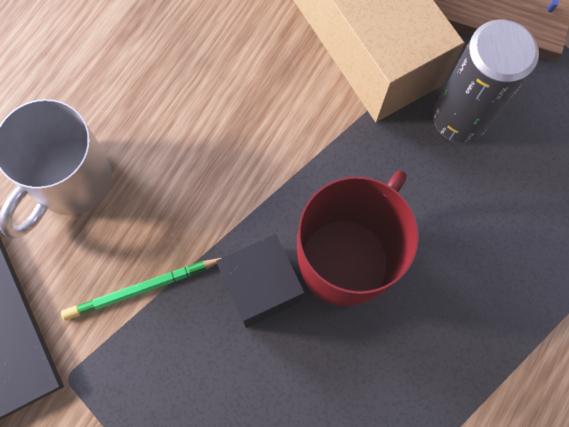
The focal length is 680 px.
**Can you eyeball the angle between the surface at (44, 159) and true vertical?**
~90°

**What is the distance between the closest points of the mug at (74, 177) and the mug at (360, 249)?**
~17.8 centimetres

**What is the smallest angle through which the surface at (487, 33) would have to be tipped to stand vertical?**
~89°

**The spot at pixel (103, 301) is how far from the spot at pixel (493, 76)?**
~36.9 centimetres

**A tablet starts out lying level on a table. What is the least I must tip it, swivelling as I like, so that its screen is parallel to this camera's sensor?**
~16°

